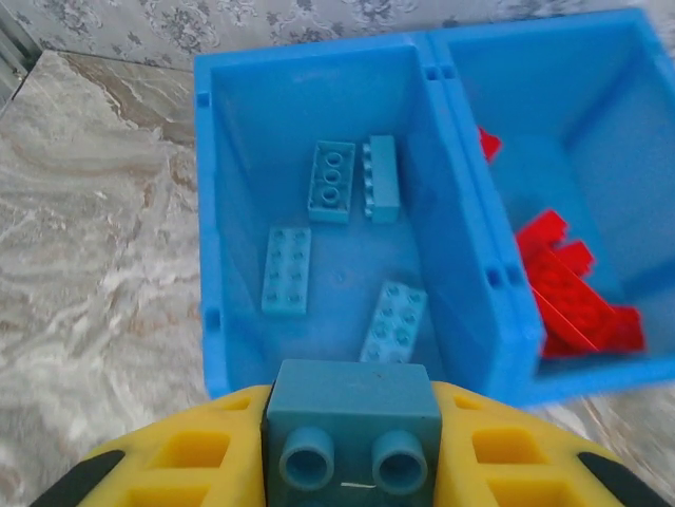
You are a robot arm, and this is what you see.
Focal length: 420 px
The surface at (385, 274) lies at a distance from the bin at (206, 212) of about 15 cm.
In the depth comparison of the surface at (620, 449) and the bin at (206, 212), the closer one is the bin at (206, 212).
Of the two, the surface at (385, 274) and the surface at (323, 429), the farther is the surface at (385, 274).
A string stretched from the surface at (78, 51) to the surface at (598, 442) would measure 59 cm.
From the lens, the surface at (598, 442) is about 28 cm away.
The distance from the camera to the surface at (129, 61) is 41 cm.
